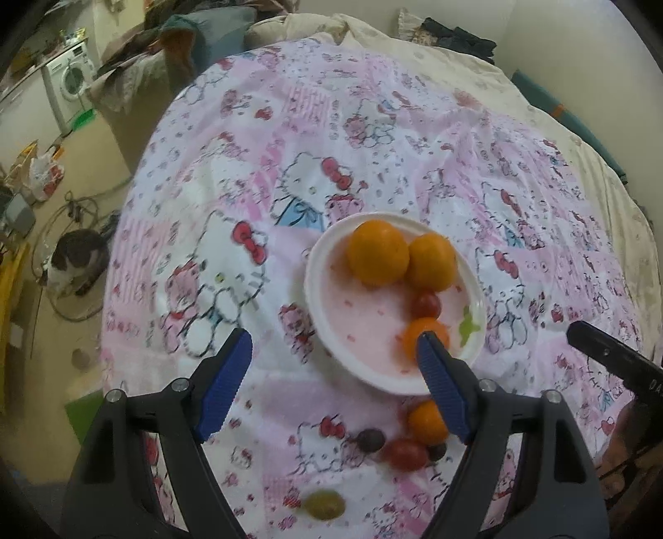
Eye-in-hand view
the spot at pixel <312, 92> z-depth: 39.7 cm.
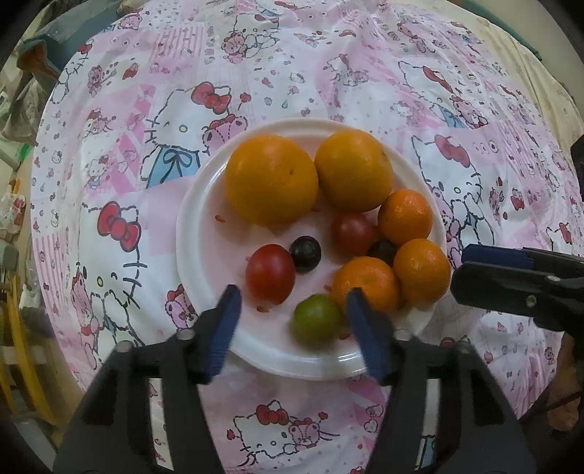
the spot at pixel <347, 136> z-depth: 14.2 cm.
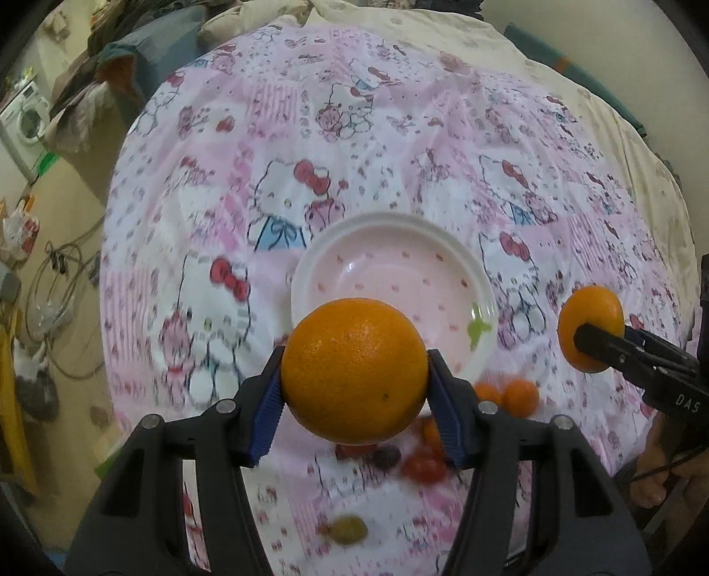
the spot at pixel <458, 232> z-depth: 30.5 cm.
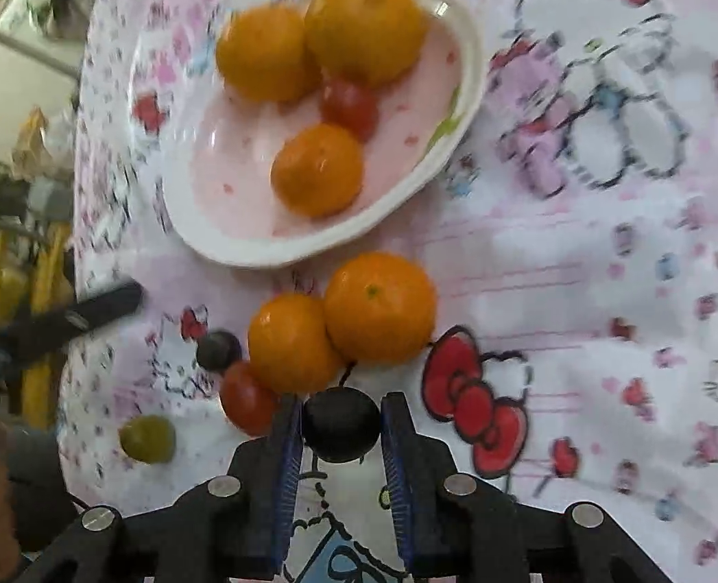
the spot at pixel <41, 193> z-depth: 148.1 cm.
